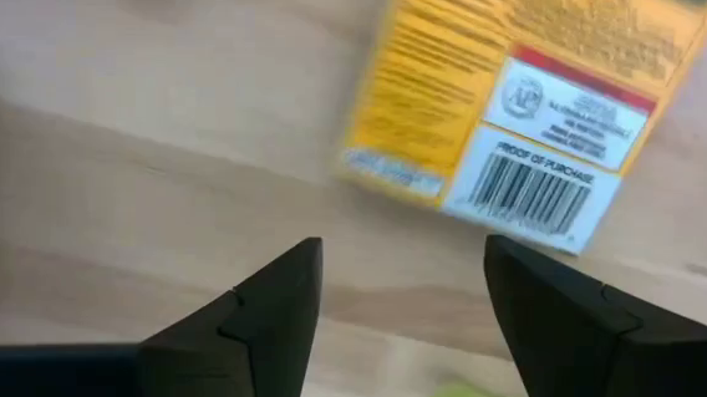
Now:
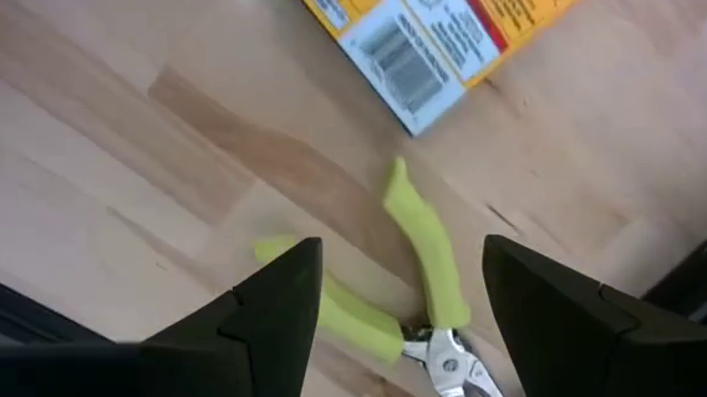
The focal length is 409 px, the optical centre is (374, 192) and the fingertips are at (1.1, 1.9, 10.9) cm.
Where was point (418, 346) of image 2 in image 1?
out of view
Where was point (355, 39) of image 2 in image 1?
[458, 196]
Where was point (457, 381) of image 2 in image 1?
out of view
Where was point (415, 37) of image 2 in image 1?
[529, 157]
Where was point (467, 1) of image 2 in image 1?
[576, 83]
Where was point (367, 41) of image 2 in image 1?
[474, 191]
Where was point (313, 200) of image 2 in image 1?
[461, 336]
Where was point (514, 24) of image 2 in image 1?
[652, 75]
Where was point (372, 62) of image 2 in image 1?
[491, 209]
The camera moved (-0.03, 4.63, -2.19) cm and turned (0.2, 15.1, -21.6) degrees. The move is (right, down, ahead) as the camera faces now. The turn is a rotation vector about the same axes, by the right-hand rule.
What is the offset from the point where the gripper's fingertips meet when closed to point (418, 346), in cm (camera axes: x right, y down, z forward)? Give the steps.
Same point in image 1: out of view, so can't triangulate
Estimated depth ≈ 18.2 cm
Right of the camera = (x - centre x) · depth / focal length = (418 - 374) · 18.2 / 409 = 2.0 cm
Down from the camera = (y - centre y) · depth / focal length = (346 - 192) · 18.2 / 409 = 6.9 cm
From the fingertips = (right, down, depth) - fingertips = (2.0, 6.9, 18.2) - (1.1, 1.9, 10.9) = (0.9, 5.0, 7.3) cm
Between the fingers? no
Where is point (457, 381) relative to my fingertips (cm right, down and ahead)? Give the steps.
Same point in image 1: out of view, so can't triangulate
Estimated depth ≈ 19.0 cm
Right of the camera = (x - centre x) · depth / focal length = (457 - 374) · 19.0 / 409 = 3.9 cm
Down from the camera = (y - centre y) · depth / focal length = (381 - 192) · 19.0 / 409 = 8.8 cm
From the fingertips = (right, down, depth) - fingertips = (3.9, 8.8, 19.0) - (1.1, 1.9, 10.9) = (2.8, 6.9, 8.1) cm
Between the fingers? no
